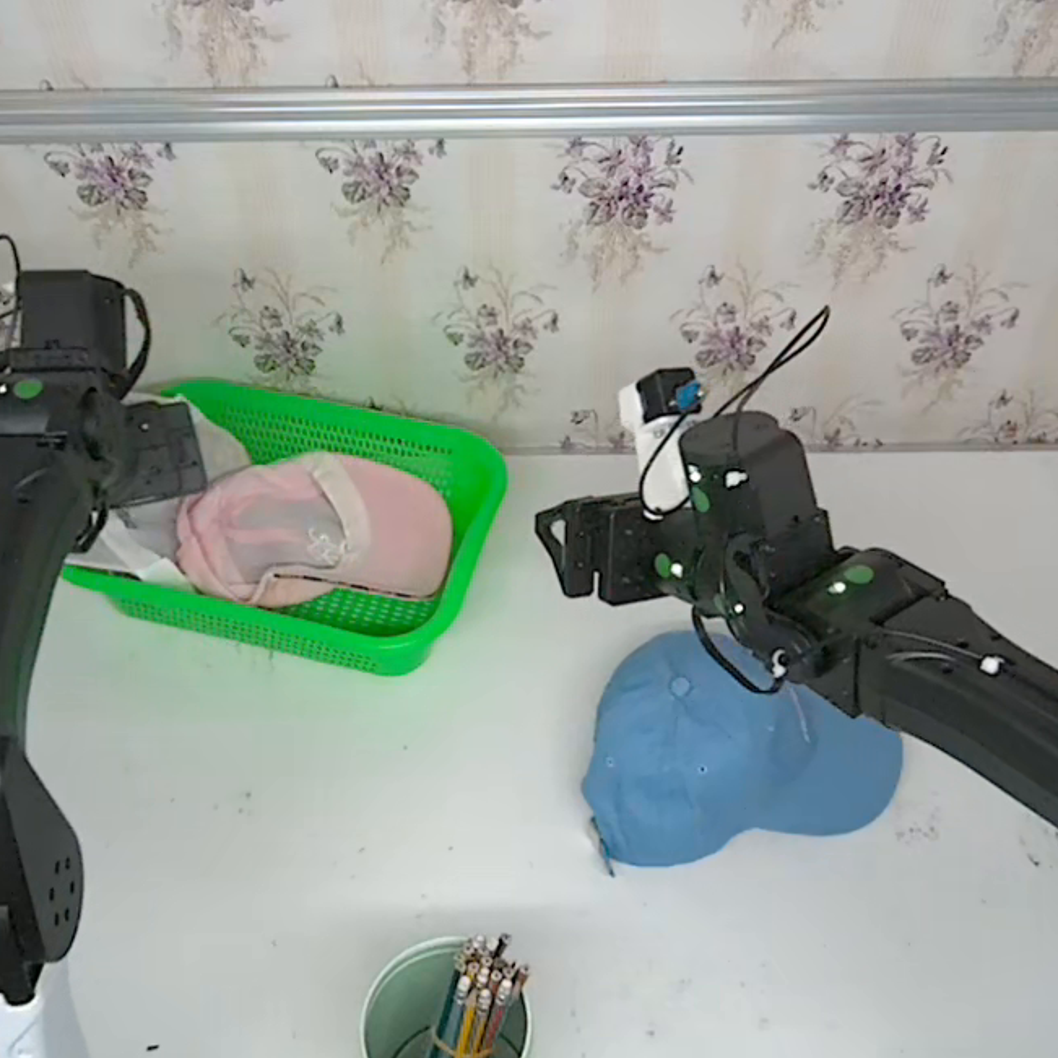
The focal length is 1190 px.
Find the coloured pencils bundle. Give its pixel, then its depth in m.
(489, 977), 0.699 m
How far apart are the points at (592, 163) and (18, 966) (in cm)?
78.8
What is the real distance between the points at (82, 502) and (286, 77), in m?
0.509
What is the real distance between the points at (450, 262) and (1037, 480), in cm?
65.1
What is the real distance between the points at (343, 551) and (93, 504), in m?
0.489
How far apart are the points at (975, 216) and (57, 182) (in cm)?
81.9
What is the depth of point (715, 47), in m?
0.963
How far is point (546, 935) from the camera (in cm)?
91.7
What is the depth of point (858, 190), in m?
1.063
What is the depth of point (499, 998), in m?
0.697
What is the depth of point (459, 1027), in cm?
71.8
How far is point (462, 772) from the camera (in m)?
0.995
